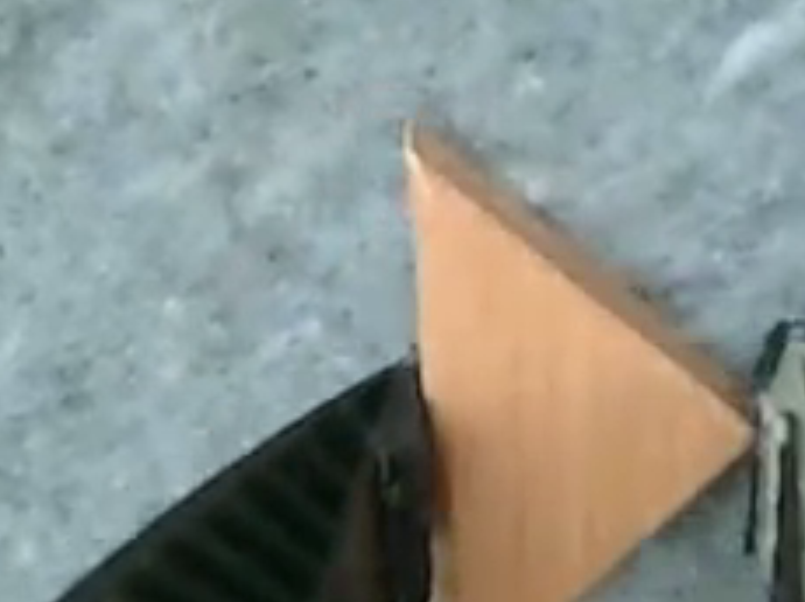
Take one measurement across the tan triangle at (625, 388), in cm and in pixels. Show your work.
Actual size ≈ 2.4 cm
Endpoints: (430, 404), (744, 379)
Size in pixels = √((744 - 430)² + (404 - 379)²) = 315 px
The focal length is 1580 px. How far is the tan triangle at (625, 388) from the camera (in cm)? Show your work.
Depth = focal length × actual size / size in pixels = 1580 × 2.4 / 315 = 12.0 cm
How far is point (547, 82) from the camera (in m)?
0.111
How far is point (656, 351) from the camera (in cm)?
11.1
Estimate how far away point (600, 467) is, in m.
0.115
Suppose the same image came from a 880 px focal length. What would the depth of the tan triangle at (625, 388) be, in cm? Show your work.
Depth = focal length × actual size / size in pixels = 880 × 2.4 / 315 = 6.7 cm
